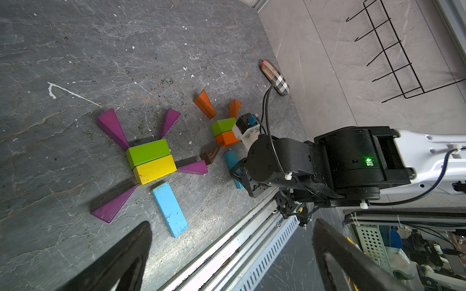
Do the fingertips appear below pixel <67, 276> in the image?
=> No.
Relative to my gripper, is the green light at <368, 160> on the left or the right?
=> Right.
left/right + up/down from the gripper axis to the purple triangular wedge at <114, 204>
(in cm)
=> It's 16.2 centimetres left and 8.9 centimetres down in the gripper's frame.
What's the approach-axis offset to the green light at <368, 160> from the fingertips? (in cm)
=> 8.8 centimetres along the approach axis.
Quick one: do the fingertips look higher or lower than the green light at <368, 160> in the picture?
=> In the picture, the fingertips appear lower than the green light at <368, 160>.
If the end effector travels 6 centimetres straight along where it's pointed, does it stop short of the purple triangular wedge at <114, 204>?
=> yes
